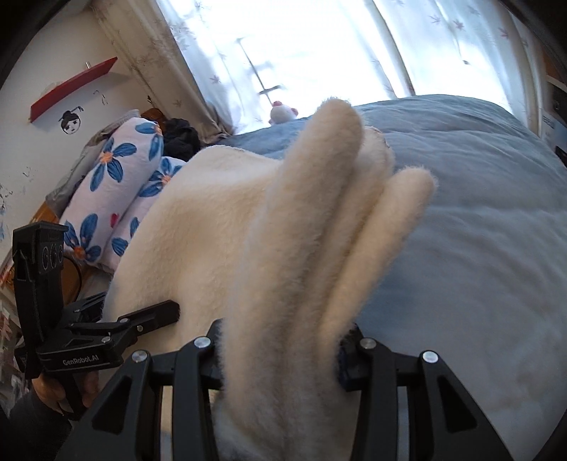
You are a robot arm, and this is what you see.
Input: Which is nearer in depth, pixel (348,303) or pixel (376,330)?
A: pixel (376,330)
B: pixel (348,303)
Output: B
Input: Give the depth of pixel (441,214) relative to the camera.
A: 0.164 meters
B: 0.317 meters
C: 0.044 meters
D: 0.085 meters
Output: B
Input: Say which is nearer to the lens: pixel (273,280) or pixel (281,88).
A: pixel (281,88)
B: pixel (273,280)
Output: B
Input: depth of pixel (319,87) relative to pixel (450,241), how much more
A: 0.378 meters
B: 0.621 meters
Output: B
